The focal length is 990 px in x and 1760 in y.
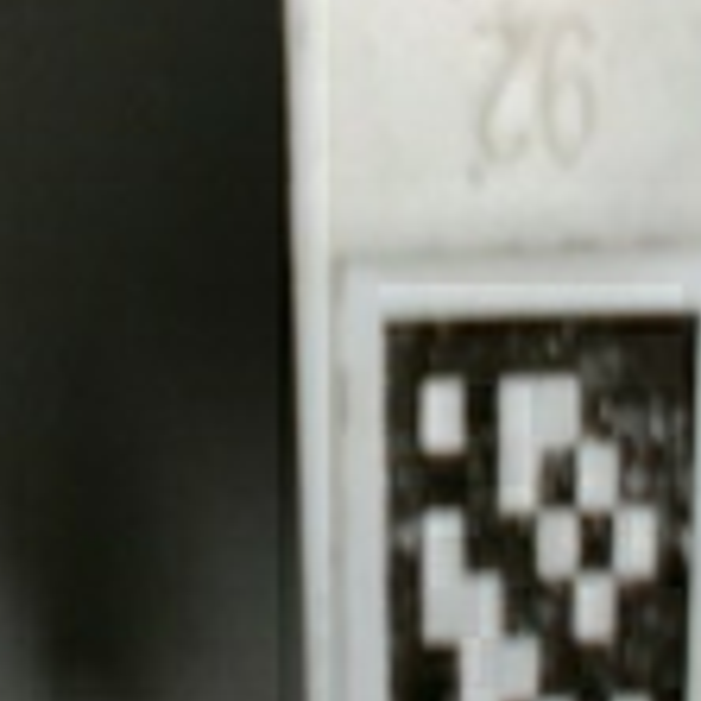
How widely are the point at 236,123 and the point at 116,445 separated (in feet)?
0.070

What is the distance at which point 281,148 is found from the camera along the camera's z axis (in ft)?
0.303

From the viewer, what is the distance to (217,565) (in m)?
0.099

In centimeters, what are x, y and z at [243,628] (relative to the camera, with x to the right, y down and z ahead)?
(-1.1, 1.5, 9.9)

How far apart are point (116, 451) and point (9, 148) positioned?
0.061ft

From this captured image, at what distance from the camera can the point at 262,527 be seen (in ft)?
0.321

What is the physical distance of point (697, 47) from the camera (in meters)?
0.063

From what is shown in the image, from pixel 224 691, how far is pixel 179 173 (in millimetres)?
30

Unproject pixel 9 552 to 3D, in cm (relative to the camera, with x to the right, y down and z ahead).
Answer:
(-3.3, 1.1, 9.9)

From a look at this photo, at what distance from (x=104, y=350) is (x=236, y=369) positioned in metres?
0.013

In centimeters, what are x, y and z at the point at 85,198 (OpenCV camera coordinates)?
(-2.5, -0.8, 9.4)

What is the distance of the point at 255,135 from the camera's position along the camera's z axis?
0.092 m

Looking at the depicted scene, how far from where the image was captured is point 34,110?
0.304ft

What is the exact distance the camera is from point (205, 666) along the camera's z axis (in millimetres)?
100

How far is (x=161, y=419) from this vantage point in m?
0.097

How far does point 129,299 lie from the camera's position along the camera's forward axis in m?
0.095
